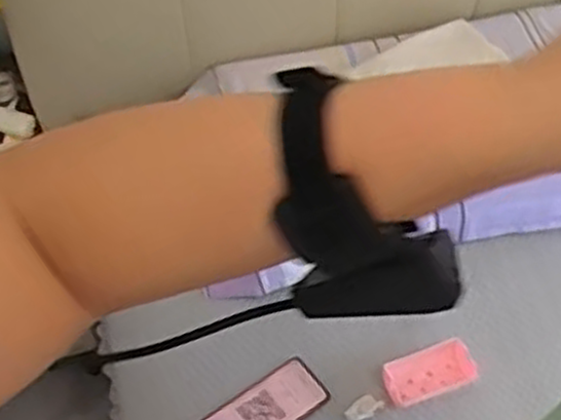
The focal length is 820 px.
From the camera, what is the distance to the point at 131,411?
43.87 inches

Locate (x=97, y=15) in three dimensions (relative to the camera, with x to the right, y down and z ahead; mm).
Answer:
(-270, -283, 1239)

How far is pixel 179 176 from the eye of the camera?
31.4cm

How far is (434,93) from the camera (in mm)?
283

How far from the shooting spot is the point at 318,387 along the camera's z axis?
1018 mm

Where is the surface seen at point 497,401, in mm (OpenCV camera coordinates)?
(260, 229, 963)

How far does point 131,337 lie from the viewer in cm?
108.6

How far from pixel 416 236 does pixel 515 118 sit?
9.5 cm

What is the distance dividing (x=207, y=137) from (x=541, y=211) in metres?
0.933

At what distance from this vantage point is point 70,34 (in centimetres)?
126.8

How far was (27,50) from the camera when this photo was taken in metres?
1.310

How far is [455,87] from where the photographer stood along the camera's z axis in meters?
0.280

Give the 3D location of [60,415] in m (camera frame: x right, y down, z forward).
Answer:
(-0.406, 0.379, 1.487)

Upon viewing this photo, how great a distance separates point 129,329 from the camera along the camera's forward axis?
1.078m
